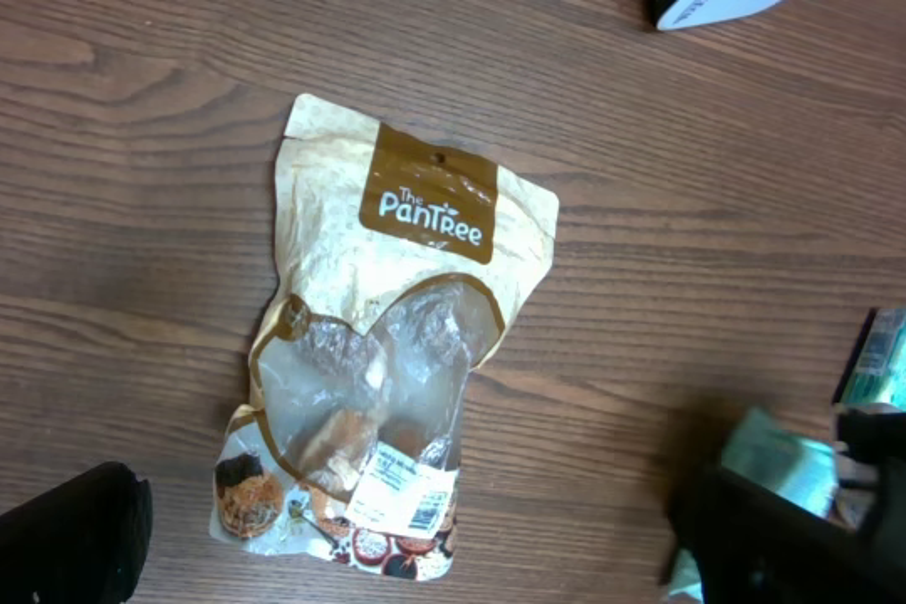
Operator: what side of the green packet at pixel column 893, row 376 is the gripper on, horizontally speaking, in this image?
A. left B. right
Robot: A
Operator: Going from the tan pouch at pixel column 416, row 229 to the white barcode sticker at pixel column 405, row 489, what are the camera-frame left/right, up/down and forward/back distances?
A. 6 millimetres left; 126 millimetres up; 4 millimetres forward B. 6 millimetres left; 126 millimetres down; 4 millimetres forward
Robot: B
Operator: On screen, relative to the white barcode sticker, is the green packet up or down?
A. down B. up
Robot: B
